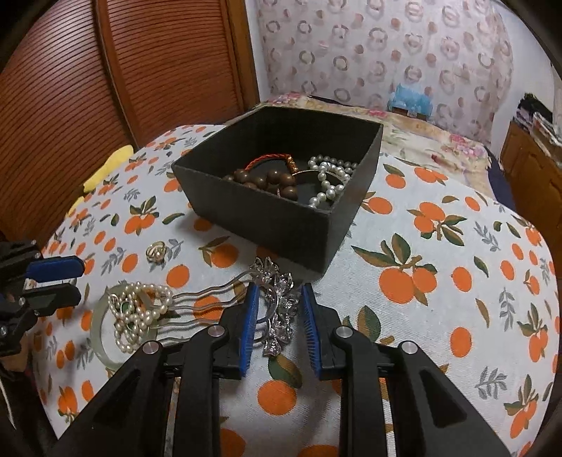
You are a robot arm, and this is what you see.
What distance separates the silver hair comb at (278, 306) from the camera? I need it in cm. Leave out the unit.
12.0
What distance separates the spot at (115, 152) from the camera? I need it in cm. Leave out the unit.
49.8
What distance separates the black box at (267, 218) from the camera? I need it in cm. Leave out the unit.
12.3
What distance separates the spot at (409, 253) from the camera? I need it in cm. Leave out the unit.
13.9
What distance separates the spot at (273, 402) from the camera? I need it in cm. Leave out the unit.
9.2
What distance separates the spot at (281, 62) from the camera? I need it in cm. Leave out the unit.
159.8
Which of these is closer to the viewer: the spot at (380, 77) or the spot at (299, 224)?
spot at (299, 224)
